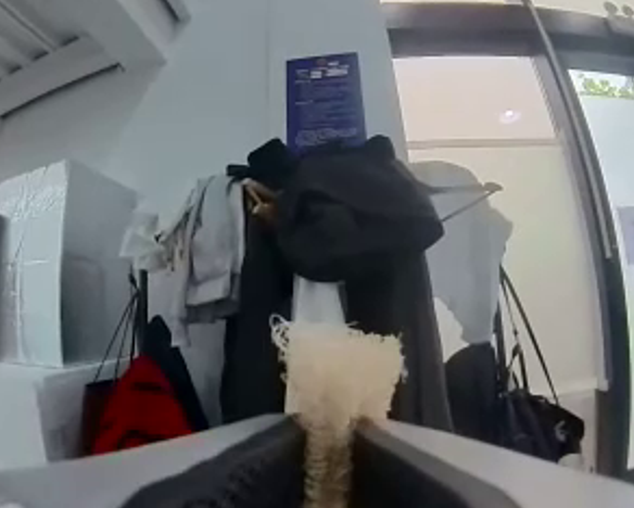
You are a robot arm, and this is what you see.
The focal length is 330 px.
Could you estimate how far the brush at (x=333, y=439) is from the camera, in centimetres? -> 10
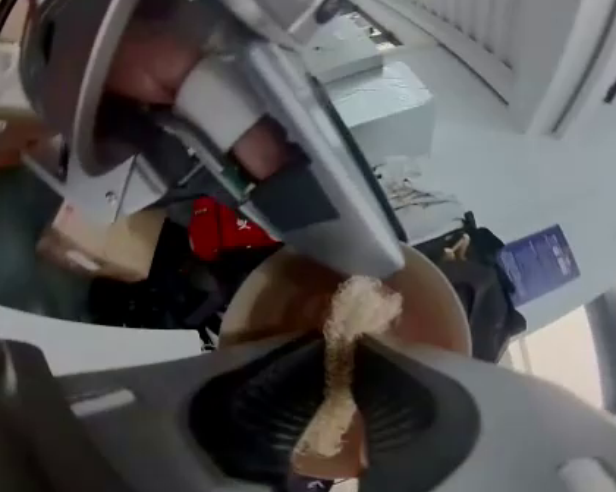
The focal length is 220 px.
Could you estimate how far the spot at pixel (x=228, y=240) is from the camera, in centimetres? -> 85
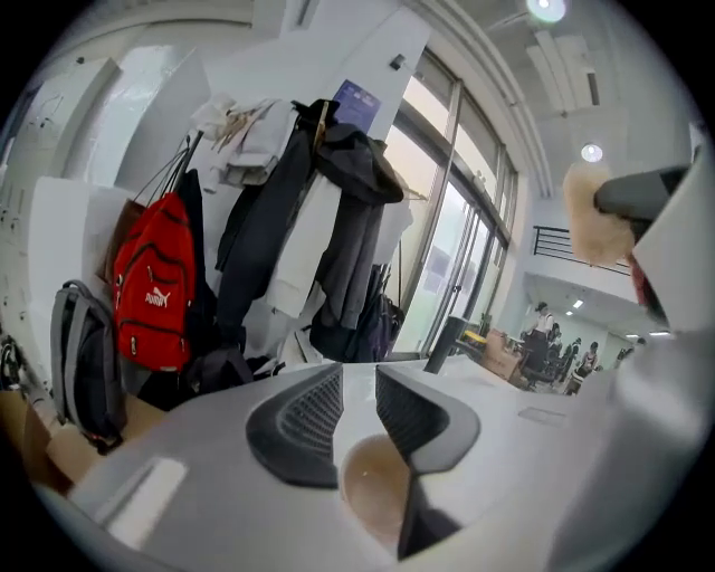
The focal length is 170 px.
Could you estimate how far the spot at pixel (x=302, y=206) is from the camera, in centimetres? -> 50
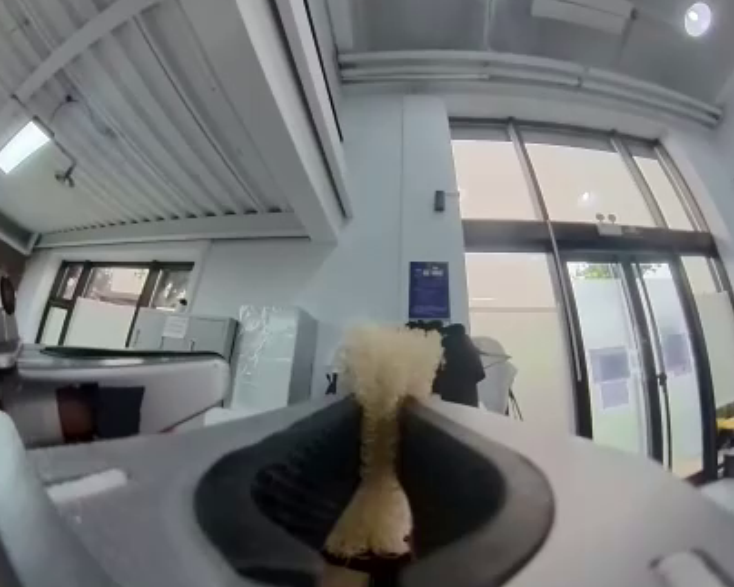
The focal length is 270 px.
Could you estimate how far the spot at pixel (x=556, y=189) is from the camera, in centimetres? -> 260
